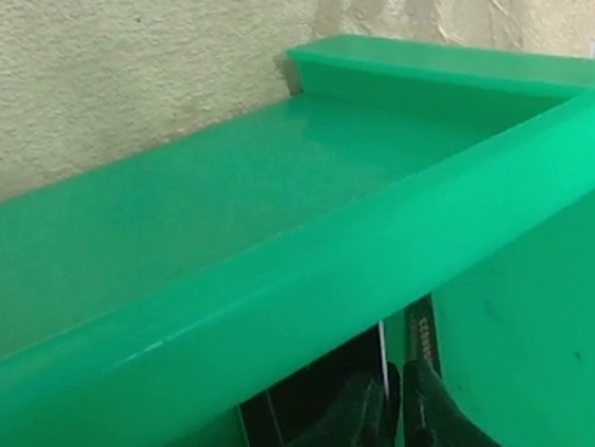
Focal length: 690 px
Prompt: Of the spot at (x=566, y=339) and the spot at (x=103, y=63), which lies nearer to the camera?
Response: spot at (x=103, y=63)

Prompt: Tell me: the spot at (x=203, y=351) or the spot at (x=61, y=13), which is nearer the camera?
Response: spot at (x=203, y=351)

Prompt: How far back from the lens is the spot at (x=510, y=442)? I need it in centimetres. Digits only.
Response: 17.1

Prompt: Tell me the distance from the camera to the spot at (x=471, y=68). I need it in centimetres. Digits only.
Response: 10.9

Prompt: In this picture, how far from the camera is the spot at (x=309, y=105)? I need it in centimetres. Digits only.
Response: 13.8

